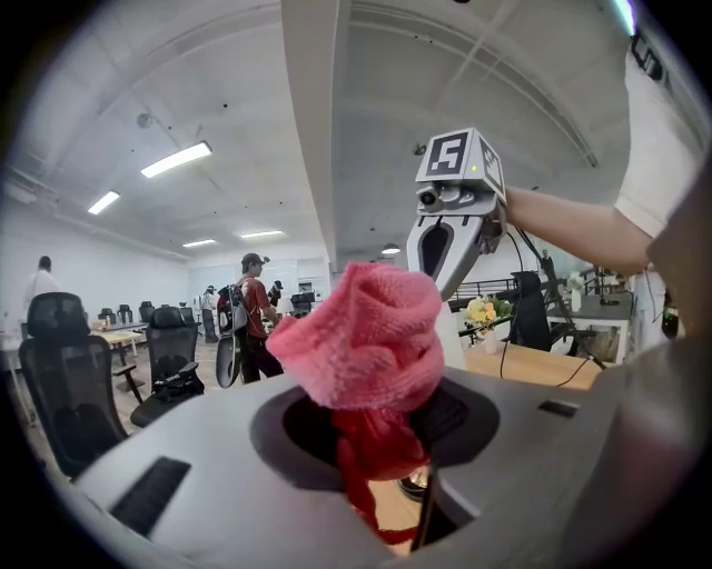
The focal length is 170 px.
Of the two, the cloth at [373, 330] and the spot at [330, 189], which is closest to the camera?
cloth at [373, 330]
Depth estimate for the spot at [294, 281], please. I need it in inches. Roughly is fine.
189
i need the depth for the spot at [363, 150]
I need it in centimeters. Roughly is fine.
239
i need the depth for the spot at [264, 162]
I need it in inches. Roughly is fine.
94
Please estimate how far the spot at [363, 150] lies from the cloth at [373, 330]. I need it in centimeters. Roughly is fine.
319
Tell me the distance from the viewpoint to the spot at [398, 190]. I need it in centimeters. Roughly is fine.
359
